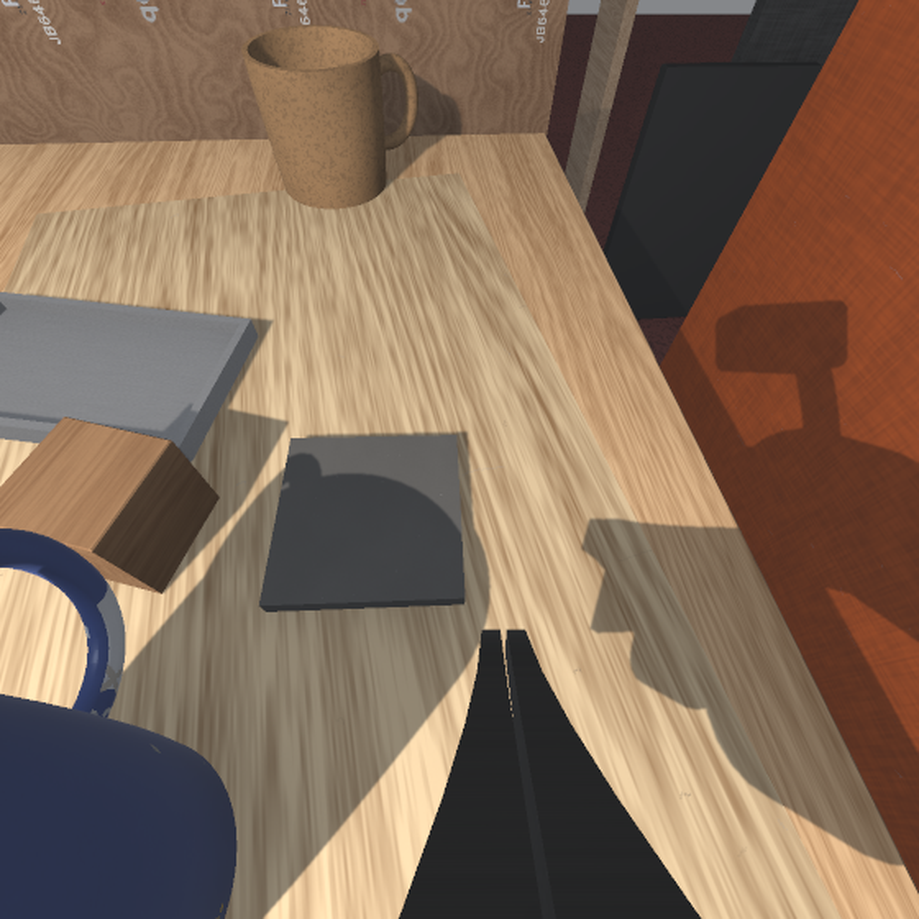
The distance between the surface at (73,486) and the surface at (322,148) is 272 mm.
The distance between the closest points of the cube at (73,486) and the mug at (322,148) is 242 mm.
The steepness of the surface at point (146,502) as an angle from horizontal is 90 degrees.
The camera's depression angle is 57 degrees.
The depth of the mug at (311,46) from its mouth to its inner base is 77 mm.
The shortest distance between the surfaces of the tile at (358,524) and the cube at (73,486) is 30 mm.
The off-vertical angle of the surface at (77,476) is 90 degrees.
